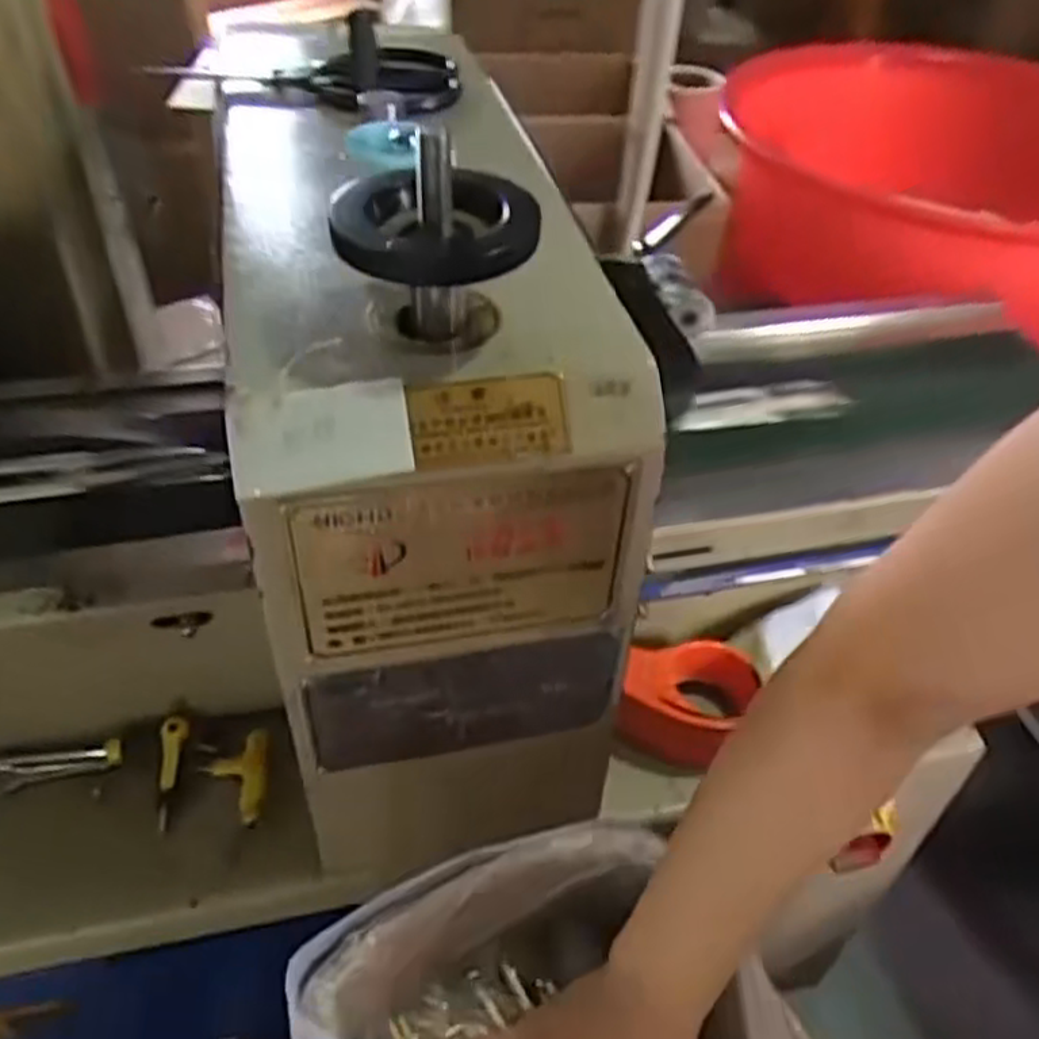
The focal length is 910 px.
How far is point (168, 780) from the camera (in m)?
0.69
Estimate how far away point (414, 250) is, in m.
0.41
